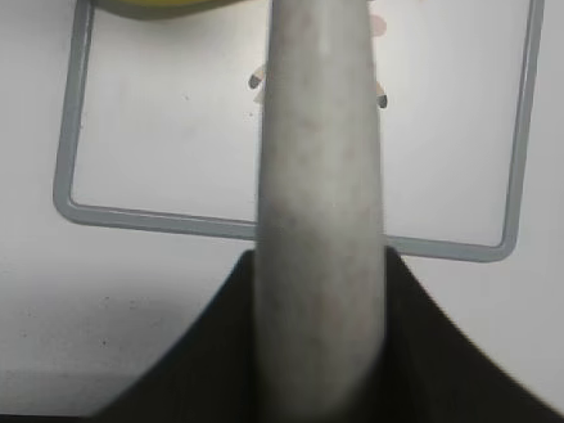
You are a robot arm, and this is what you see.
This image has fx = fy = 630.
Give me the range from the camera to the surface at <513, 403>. around 7.2 cm
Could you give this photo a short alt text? A blurry pale cylindrical object held over a white board with a grey rim.
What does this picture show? A long, out-of-focus greyish object runs down the middle of the view in front of a white board with a grey border, with dark gripper-like parts at the bottom and a bit of something yellow at the top left.
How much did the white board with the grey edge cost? I can't tell its price from the photo.
